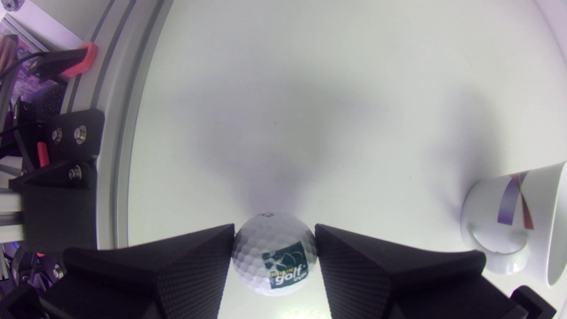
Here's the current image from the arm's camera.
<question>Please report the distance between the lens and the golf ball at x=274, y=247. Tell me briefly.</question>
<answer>From the viewpoint of this photo, the golf ball at x=274, y=247 is 11.3 centimetres away.</answer>
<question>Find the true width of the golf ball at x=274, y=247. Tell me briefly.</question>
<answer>The golf ball at x=274, y=247 measures 4.6 centimetres across.</answer>
